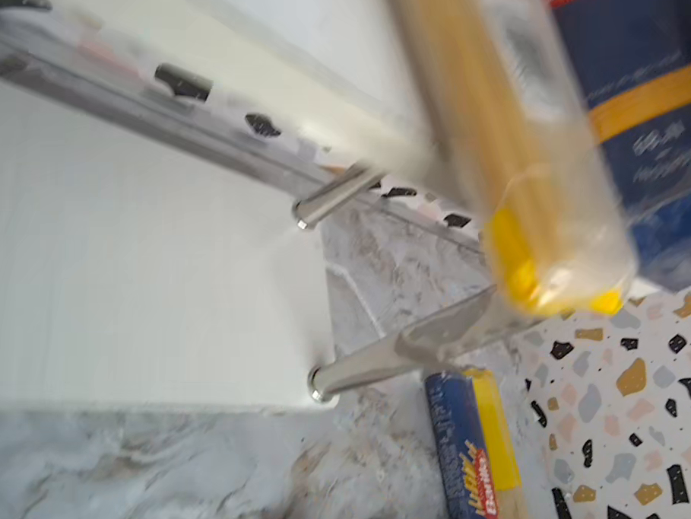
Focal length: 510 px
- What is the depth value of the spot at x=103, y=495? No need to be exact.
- 37 centimeters
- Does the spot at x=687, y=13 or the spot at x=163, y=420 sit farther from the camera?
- the spot at x=163, y=420
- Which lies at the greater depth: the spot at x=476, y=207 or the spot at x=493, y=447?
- the spot at x=493, y=447
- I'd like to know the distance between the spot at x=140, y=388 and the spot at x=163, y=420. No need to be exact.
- 8 centimeters
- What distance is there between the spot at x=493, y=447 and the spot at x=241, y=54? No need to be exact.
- 66 centimeters
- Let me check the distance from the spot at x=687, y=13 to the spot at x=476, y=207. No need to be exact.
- 12 centimeters
